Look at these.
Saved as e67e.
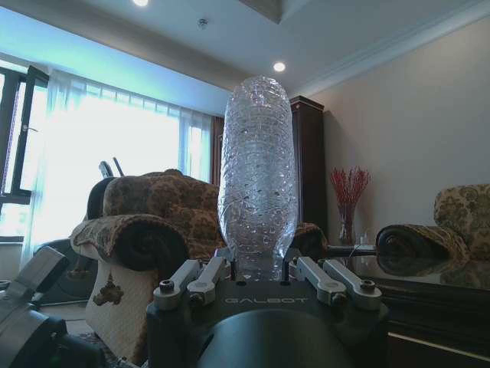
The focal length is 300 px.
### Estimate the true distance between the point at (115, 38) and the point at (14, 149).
1.51m

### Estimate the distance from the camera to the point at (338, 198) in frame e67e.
2.96m

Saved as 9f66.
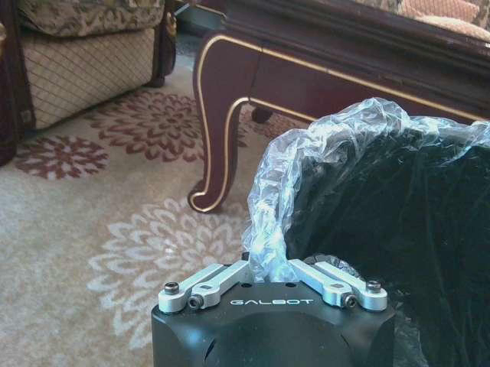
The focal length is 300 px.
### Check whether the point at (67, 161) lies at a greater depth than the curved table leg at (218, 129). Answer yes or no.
yes

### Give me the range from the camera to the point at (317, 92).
0.55m

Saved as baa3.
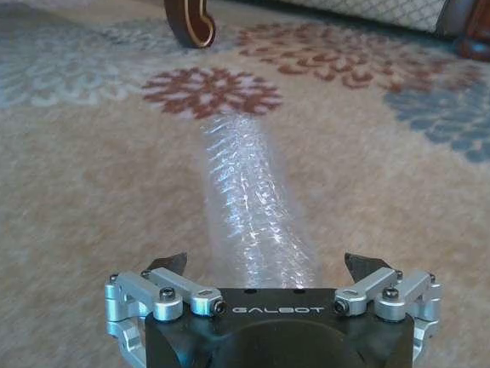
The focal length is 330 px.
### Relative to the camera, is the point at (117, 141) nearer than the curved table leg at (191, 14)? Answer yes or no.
yes

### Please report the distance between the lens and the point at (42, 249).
0.26m

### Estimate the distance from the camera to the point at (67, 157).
0.36m

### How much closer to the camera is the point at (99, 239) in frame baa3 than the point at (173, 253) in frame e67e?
0.94m

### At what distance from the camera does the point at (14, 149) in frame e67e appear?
3.01m

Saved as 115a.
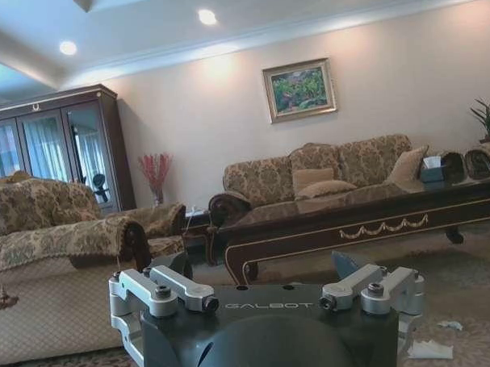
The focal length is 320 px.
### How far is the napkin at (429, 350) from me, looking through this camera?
1.14m

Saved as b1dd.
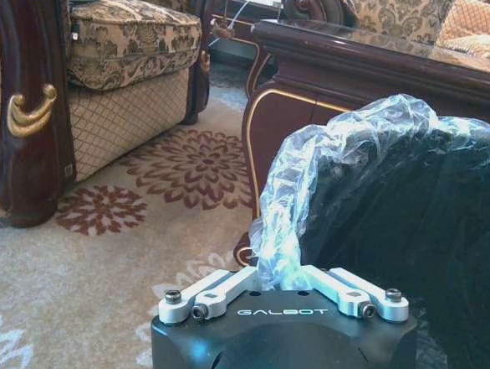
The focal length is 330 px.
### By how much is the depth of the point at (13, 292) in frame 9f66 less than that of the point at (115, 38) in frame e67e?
2.34m

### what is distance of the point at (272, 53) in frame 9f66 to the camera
0.53m

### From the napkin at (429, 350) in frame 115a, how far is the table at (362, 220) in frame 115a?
0.65m

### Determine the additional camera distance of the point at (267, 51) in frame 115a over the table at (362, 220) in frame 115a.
2.17m

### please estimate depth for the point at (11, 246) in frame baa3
0.26m

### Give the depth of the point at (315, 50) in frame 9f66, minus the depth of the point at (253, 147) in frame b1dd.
-0.13m

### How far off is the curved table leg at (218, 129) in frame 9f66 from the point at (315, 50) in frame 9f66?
0.25m

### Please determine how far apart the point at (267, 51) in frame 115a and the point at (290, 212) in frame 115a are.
2.66m

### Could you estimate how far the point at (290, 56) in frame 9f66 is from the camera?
0.53m

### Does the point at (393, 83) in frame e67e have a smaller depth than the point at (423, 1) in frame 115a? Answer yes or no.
yes

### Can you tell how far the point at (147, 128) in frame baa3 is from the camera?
0.43m

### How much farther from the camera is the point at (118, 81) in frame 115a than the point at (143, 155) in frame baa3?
3.52m

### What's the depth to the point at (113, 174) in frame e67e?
2.93m

